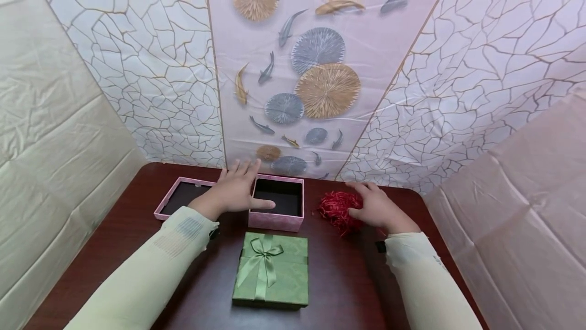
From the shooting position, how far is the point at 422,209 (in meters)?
0.822

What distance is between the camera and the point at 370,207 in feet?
1.723

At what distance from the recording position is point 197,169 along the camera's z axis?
0.766 metres

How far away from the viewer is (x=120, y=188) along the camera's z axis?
65.1 centimetres

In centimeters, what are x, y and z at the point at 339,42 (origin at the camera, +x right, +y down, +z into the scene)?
(10.1, -26.5, 43.3)

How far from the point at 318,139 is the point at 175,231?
1.433ft

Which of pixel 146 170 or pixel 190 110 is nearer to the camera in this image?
pixel 190 110

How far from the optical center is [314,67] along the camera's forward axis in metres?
0.476

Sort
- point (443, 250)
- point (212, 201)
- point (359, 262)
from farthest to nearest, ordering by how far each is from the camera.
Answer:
point (443, 250), point (359, 262), point (212, 201)

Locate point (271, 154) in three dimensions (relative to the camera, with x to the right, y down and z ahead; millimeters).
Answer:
(-52, -34, 705)

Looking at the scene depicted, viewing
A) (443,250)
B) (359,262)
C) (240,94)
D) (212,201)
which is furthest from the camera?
(443,250)

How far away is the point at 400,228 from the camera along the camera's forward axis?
0.471 metres

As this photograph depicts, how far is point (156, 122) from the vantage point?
0.613m

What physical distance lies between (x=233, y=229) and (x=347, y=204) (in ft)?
1.127

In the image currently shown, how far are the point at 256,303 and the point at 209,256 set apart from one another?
204 mm

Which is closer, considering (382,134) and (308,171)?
(382,134)

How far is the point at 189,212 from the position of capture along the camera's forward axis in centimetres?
42.3

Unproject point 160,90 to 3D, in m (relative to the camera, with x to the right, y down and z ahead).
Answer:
(-0.304, -0.195, 0.528)

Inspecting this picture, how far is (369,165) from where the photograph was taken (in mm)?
730

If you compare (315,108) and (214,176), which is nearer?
(315,108)

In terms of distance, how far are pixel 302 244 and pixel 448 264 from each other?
0.504 meters

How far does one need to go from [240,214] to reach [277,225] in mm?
125

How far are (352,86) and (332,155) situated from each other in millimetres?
259
